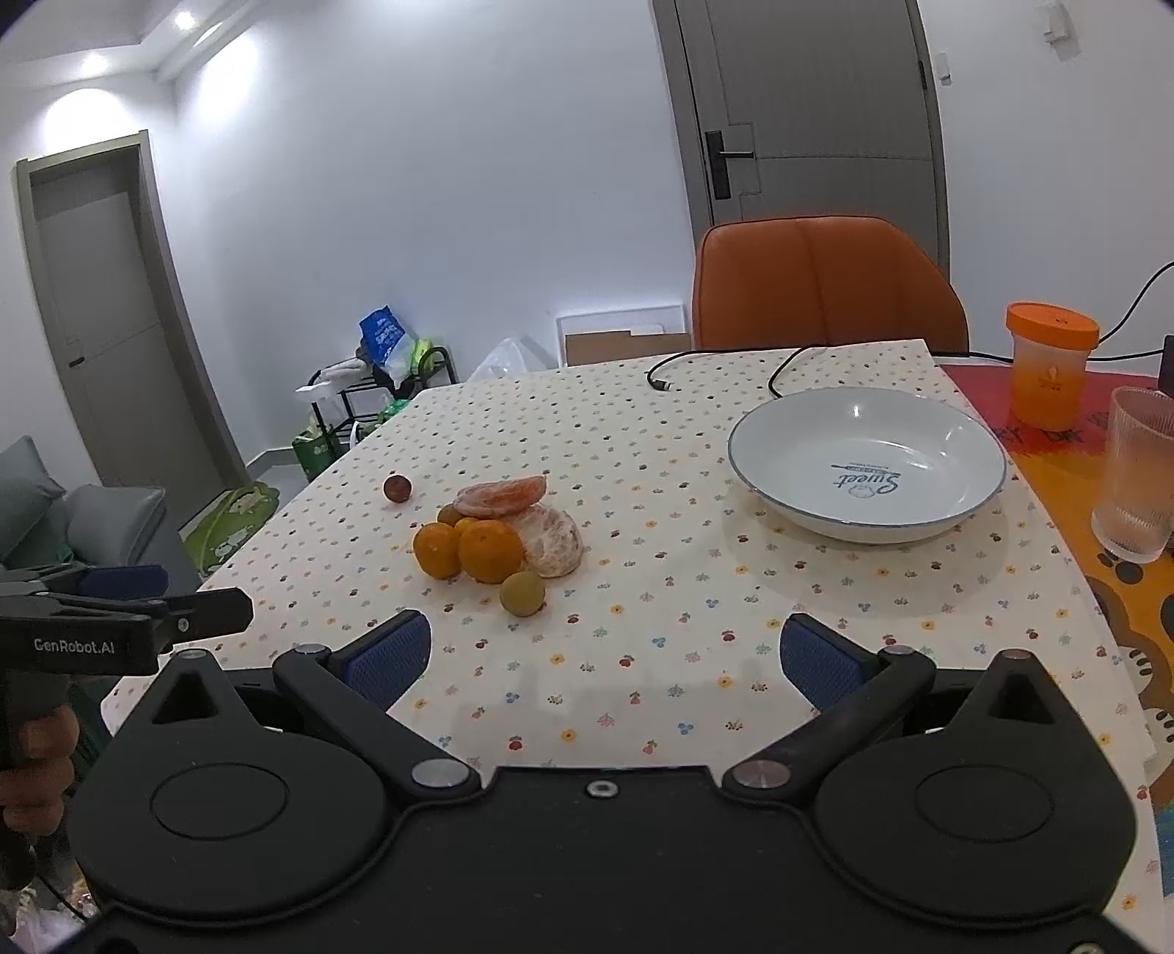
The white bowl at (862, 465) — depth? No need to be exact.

39cm

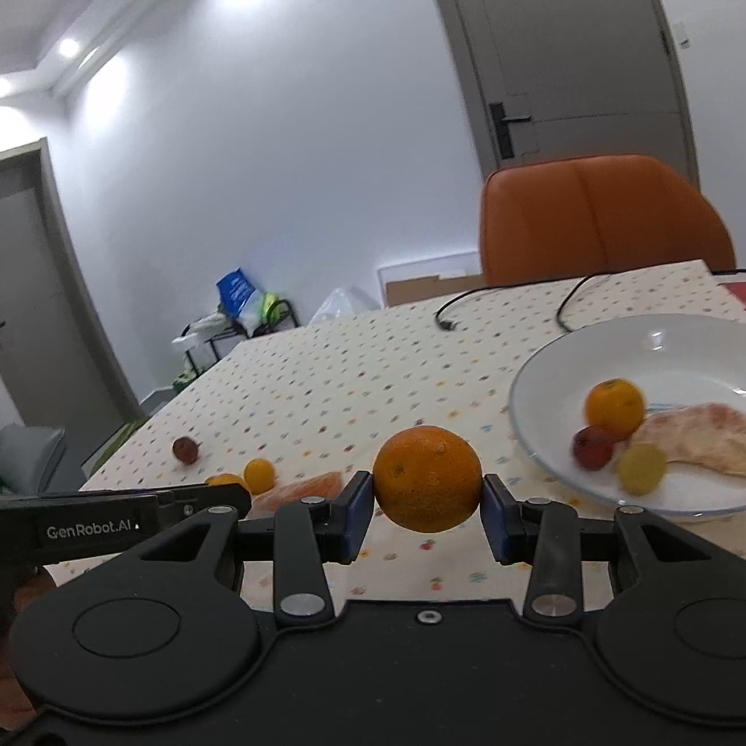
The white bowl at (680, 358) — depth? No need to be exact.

28cm

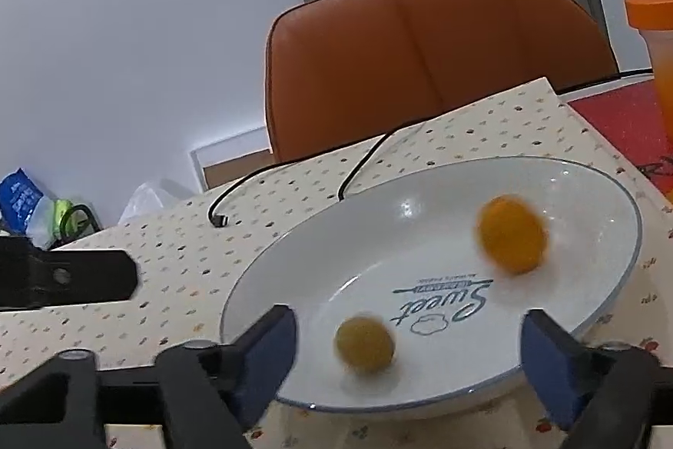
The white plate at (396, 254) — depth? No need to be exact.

34cm

